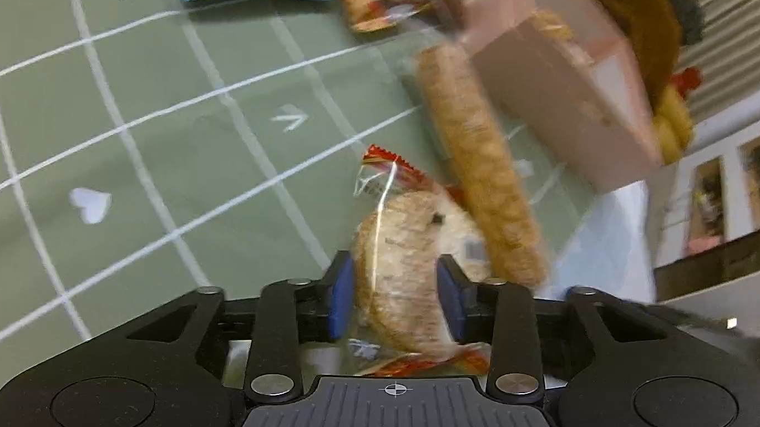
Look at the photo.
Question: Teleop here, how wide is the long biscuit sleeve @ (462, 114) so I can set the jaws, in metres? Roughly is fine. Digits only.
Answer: 0.03

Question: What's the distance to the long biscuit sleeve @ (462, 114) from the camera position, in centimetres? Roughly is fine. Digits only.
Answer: 23

